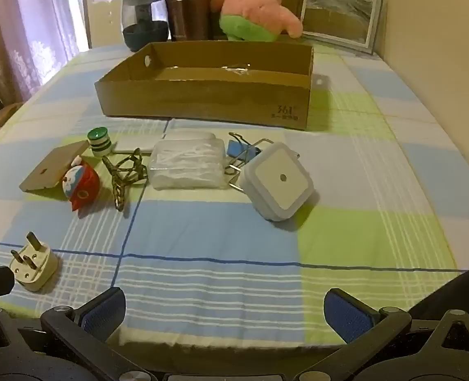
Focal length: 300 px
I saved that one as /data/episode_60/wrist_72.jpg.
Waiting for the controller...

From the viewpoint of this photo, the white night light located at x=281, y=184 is 29.0 cm away.
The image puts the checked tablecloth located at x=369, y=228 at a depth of 29.1 cm.
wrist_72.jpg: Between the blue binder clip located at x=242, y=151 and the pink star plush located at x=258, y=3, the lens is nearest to the blue binder clip.
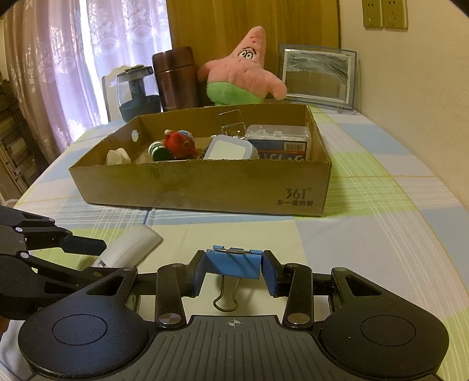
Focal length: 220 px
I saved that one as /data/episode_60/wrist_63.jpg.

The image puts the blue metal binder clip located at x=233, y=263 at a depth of 13.6 cm.
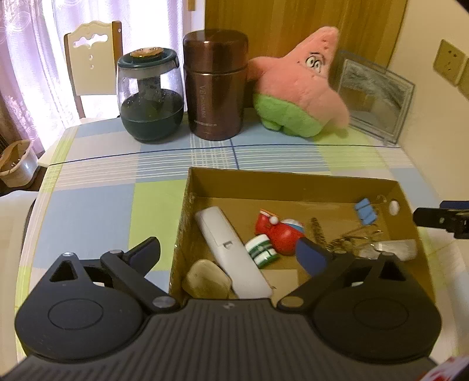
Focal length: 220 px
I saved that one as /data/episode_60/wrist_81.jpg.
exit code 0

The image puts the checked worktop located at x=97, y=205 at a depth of 29.9 cm.
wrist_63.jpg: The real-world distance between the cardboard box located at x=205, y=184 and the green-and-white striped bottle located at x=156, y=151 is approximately 15.6 cm.
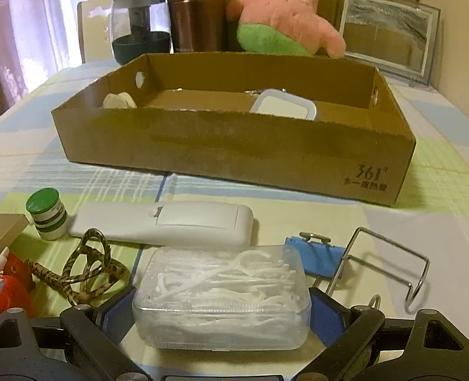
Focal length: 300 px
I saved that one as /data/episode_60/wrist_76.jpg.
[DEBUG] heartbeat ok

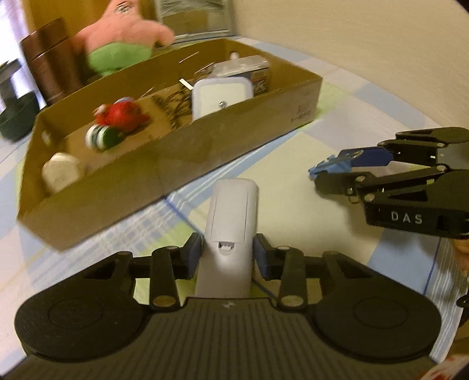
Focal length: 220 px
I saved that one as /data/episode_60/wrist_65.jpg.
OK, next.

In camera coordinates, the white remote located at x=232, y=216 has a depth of 15.7 cm.
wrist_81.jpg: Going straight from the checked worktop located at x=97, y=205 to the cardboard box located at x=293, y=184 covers 29.8 cm.
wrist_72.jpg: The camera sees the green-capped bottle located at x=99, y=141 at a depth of 38.6 cm.
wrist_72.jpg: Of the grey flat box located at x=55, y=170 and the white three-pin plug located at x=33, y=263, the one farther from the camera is the grey flat box.
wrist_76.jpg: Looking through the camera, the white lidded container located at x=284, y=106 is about 26.4 cm away.
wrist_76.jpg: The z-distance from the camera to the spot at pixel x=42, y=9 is 119.4 cm.
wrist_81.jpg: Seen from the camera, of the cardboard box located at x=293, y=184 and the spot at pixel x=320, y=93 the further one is the spot at pixel x=320, y=93.
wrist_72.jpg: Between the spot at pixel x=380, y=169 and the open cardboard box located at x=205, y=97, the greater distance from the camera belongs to the open cardboard box located at x=205, y=97.
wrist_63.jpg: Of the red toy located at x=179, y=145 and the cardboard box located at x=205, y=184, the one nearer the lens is the cardboard box.
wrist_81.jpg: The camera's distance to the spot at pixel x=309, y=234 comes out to 29.2 cm.
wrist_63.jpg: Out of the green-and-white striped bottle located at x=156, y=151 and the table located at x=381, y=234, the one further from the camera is the green-and-white striped bottle.
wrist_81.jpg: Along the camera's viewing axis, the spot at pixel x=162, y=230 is 28.7 cm out.
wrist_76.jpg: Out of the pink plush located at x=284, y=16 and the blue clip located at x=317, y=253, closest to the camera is the blue clip.
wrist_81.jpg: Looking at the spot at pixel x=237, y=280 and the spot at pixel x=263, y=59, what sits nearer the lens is the spot at pixel x=237, y=280.
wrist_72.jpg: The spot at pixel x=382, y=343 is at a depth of 6.6 cm.
